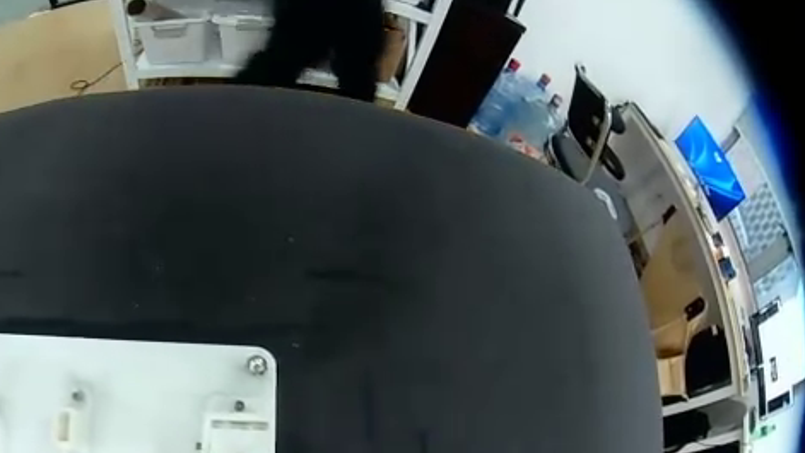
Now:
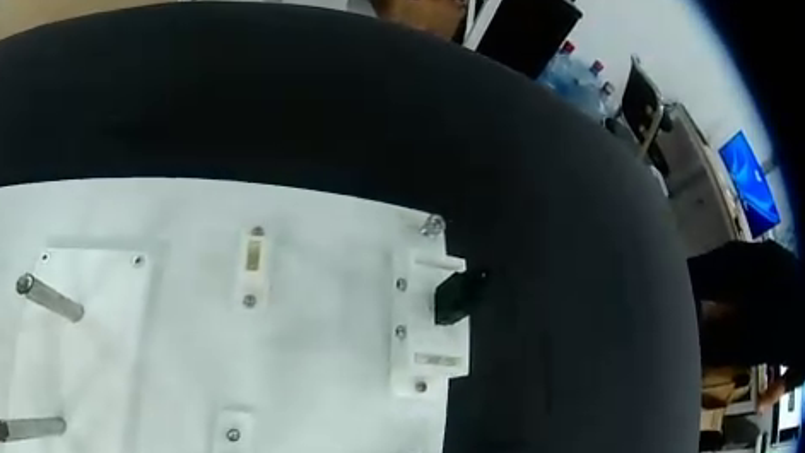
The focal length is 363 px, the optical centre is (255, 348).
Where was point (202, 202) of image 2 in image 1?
[39, 362]
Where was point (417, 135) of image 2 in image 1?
[262, 246]
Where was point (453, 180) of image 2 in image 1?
[299, 295]
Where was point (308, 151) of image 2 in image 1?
[137, 291]
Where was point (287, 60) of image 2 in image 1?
[138, 174]
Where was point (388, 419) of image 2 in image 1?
out of view
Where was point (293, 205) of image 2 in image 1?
[111, 361]
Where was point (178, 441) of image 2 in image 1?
out of view
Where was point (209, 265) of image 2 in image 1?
[44, 425]
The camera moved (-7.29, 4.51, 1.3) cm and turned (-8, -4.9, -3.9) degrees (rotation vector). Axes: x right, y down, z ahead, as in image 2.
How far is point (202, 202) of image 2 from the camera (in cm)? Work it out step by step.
In image 1: (39, 362)
Lens distortion: too large to triangulate
Depth by eye ≈ 16.0 cm
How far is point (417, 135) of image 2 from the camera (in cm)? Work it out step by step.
In image 1: (262, 246)
Lens distortion: too large to triangulate
Depth by eye ≈ 17.6 cm
